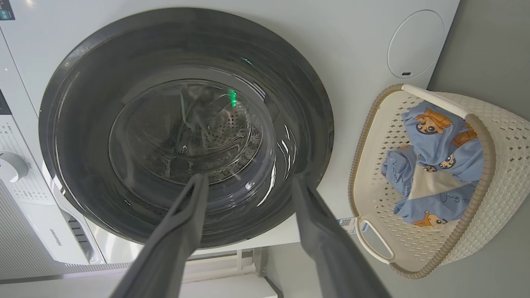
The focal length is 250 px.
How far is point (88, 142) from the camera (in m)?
0.390
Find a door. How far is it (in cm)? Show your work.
Pixel: (71, 126)
Opposite edges: (39, 114), (332, 139)
Span in pixels = sqrt((332 - 39)^2 + (139 - 114)^2) = 294 px
True span: about 44.7 cm
Distance = focal length * true span / span in pixels = 250 * 44.7 / 294 = 38.0 cm
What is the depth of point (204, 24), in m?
0.305
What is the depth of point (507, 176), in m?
0.276
